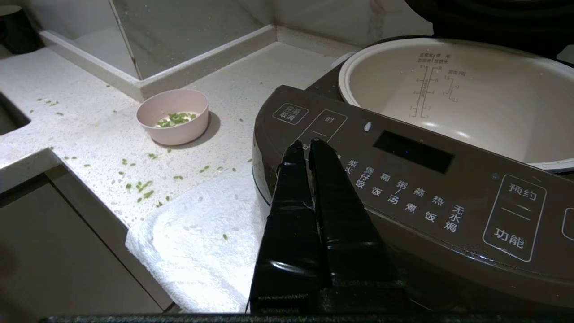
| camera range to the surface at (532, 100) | 13 inches |
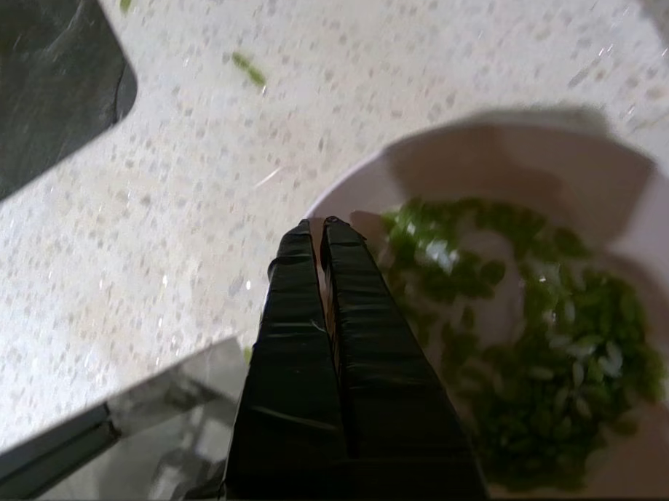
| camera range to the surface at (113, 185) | 7 inches |
